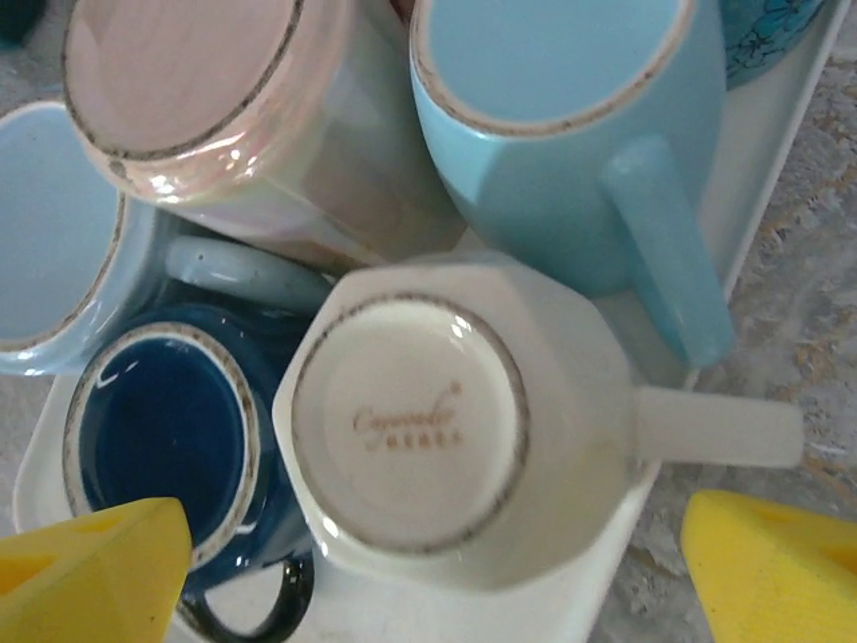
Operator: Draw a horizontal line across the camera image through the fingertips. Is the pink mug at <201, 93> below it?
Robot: no
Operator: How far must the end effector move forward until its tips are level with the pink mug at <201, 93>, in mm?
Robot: about 56 mm
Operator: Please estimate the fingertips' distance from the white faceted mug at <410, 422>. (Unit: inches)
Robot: about 0.7 in
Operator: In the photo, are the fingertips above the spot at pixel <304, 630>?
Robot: yes
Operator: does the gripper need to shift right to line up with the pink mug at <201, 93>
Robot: no
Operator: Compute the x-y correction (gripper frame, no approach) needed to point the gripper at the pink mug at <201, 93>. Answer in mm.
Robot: 51 mm to the left and 69 mm up
